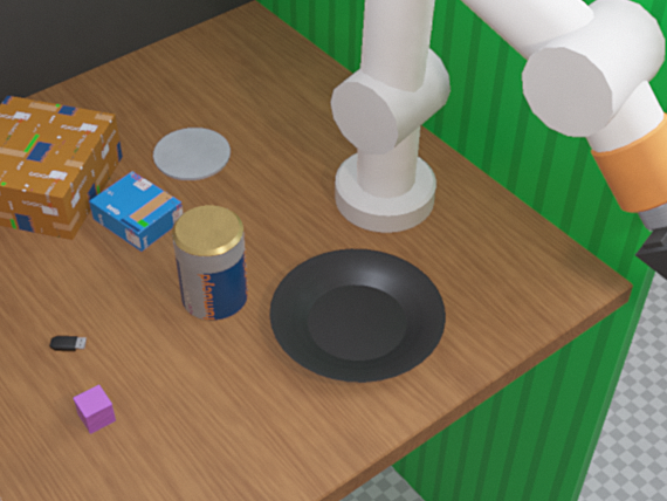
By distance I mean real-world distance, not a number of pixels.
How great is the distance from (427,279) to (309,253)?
0.144 meters

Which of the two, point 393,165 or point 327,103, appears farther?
point 327,103

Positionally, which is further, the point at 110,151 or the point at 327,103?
the point at 327,103

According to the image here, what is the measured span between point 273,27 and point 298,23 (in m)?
0.043

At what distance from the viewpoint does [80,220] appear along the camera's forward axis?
1241 millimetres

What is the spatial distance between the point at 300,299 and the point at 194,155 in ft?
0.924

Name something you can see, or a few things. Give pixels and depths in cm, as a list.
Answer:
- cube (94,409): 103.2 cm
- box (36,166): 121.7 cm
- plate (357,315): 115.2 cm

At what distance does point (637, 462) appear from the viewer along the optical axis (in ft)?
6.490

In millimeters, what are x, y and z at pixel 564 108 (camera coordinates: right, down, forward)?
(208, -128, 962)

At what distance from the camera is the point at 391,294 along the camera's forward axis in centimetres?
117.3

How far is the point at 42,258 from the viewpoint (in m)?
1.212

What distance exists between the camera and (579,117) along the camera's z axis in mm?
957

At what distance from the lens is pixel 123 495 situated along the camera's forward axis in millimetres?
998

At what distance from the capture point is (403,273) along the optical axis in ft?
3.872

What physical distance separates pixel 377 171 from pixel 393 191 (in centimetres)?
3.6

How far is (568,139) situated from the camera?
3.838 ft

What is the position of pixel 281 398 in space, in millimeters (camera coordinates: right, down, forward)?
(-53, 151, 1079)
